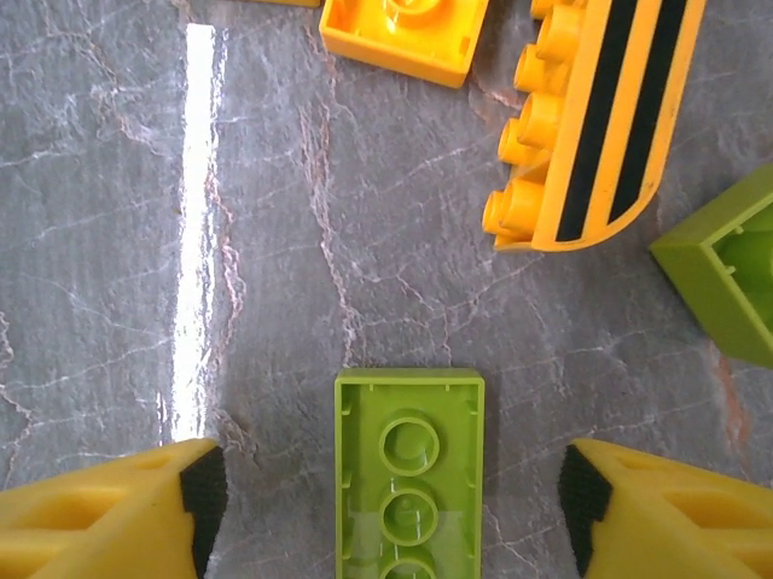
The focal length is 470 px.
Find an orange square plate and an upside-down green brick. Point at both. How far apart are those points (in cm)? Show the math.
Orange square plate: at (399, 34), depth: about 9.9 cm
Upside-down green brick: at (410, 477), depth: about 10.7 cm
Difference across the image: about 9.7 cm
Depth difference = 10.7 - 9.9 = 0.8 cm
Straight-line distance = sqrt(difference across the image^2 + depth difference^2) = sqrt(9.7^2 + 0.8^2) = 9.7 cm
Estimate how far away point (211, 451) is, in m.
0.086
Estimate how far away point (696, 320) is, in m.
0.113
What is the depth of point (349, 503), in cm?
10.6
